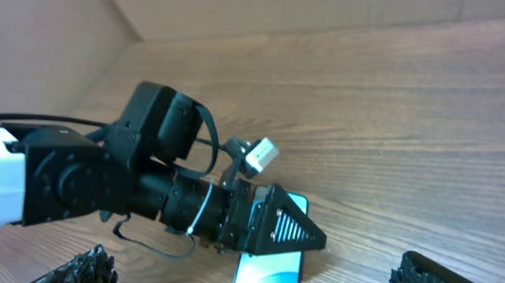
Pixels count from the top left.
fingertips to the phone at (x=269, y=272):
0.28 meters
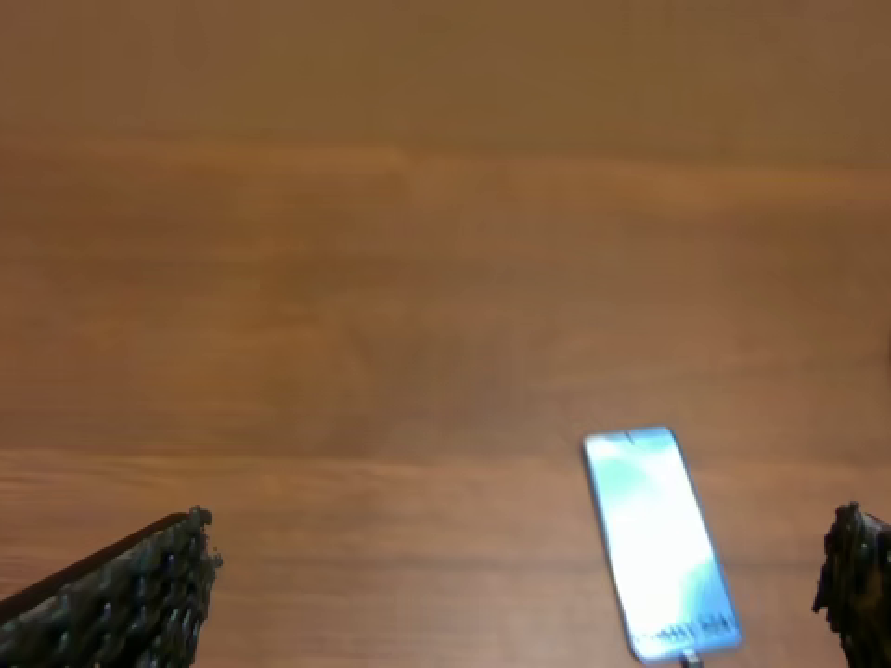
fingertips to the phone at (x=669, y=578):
0.37 meters
